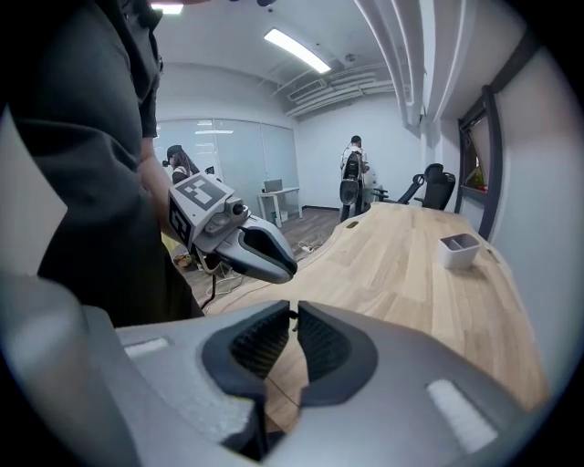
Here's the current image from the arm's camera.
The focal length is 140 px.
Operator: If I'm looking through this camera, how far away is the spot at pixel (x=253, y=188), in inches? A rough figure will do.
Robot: Approximately 116 inches
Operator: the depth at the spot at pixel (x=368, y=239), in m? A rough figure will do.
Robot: Approximately 0.52 metres
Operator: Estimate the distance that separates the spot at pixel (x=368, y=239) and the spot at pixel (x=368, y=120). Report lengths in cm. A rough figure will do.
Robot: Approximately 349 centimetres
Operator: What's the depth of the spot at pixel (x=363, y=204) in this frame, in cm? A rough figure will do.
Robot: Approximately 281 centimetres
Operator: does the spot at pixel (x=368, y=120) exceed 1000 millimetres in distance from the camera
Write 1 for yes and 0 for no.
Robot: 1
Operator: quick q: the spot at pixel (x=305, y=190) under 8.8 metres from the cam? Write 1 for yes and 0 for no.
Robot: 1
